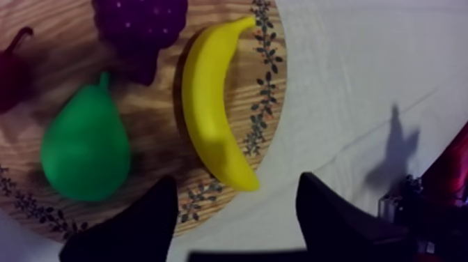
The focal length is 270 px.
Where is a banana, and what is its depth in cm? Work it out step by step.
Position in the image: (212, 52)
Opposite edges: (217, 24), (221, 180)
Span in pixels = √((221 - 217)² + (180 - 24)²) = 156 px
Real span ≈ 13.7 cm
Depth = focal length × real span / span in pixels = 270 × 13.7 / 156 = 23.7 cm
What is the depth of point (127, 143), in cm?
18.5
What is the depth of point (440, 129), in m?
0.468
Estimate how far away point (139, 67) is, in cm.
19.4
